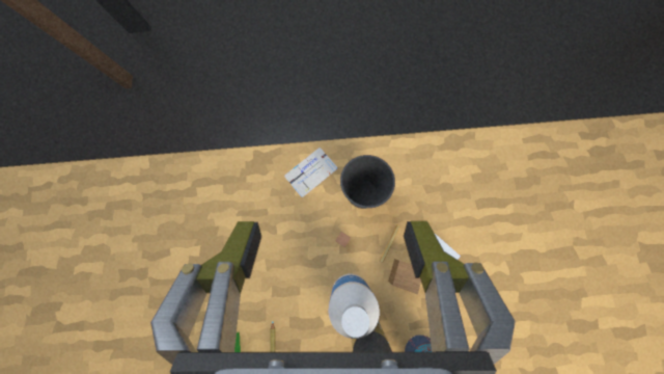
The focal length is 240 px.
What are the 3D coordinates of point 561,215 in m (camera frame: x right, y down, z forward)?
(0.394, 0.049, 0.419)

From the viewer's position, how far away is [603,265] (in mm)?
399

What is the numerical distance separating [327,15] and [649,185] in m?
1.685

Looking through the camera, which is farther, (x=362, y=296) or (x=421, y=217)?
(x=421, y=217)

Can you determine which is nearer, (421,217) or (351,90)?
(421,217)

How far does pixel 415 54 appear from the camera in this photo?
4.833 ft

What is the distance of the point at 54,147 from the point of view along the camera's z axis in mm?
1437

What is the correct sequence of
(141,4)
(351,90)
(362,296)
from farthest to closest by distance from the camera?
(141,4), (351,90), (362,296)

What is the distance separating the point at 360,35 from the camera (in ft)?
4.981

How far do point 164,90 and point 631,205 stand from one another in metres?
1.971

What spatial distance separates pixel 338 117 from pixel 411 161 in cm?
102.1

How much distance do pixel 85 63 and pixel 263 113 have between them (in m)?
1.228

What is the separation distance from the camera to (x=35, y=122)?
147.9 centimetres

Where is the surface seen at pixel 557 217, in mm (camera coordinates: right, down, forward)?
(387, 52, 418)

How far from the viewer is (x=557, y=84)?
1.392 m

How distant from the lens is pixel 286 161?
1.510 feet

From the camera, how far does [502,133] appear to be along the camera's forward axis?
1.492 ft
